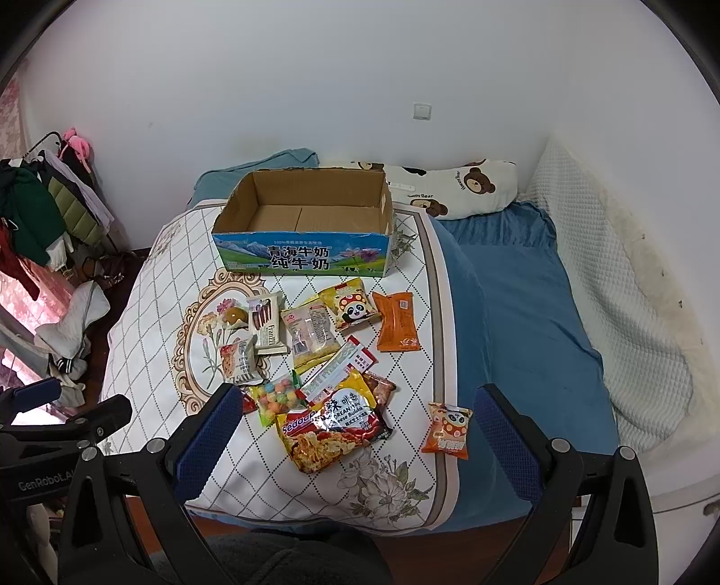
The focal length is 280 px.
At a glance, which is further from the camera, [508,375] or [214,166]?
[214,166]

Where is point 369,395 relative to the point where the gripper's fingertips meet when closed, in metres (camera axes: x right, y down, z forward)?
(0.017, 0.104, 0.284)

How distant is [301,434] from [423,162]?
1.39 meters

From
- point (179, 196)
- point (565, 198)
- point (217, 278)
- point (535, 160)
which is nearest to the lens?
point (217, 278)

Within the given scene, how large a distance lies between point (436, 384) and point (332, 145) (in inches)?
49.64

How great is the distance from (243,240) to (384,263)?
0.26 metres

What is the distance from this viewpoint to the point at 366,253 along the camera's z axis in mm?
496

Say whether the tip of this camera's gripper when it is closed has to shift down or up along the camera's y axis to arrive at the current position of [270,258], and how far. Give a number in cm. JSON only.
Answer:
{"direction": "up", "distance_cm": 12.4}

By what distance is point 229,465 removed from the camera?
378 mm

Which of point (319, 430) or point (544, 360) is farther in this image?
point (544, 360)

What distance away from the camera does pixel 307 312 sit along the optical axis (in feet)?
1.61

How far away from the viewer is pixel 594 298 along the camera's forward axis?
2.887 feet

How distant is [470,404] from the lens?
1.460 feet

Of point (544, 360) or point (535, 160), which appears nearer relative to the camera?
point (544, 360)

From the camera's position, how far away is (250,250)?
0.49 m

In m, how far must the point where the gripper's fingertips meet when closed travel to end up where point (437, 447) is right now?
0.34

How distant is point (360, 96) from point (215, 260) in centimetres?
103.4

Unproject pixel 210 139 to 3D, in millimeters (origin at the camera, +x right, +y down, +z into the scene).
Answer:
(-797, -889, 1150)

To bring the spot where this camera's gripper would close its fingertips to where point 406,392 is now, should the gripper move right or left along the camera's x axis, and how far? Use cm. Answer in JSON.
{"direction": "right", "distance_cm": 8.0}

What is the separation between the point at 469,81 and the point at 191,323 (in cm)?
143.1

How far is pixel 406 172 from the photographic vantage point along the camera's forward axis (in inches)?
49.94

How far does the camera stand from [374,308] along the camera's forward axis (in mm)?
491

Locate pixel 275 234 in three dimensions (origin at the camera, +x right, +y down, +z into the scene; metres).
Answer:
(-0.143, -0.121, 0.454)

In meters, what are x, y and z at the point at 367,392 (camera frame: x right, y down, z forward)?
(0.015, 0.136, 0.417)

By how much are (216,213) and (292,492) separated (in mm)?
691

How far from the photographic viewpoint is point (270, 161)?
1.26 meters

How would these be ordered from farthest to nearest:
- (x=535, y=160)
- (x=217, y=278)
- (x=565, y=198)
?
(x=535, y=160), (x=565, y=198), (x=217, y=278)
